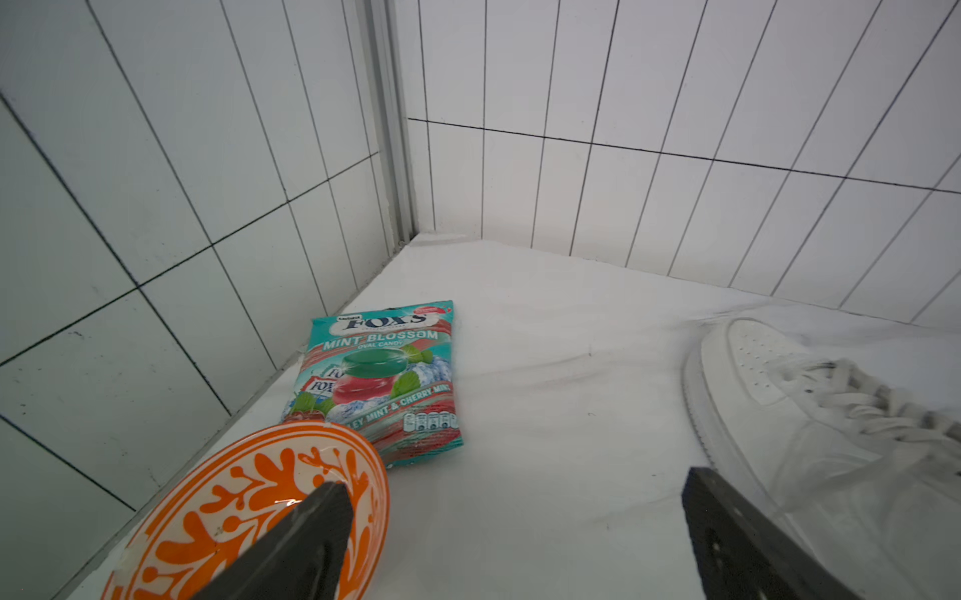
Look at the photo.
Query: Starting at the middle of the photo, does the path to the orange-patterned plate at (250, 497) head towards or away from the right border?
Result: away from
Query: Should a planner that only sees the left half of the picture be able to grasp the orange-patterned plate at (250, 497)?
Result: yes
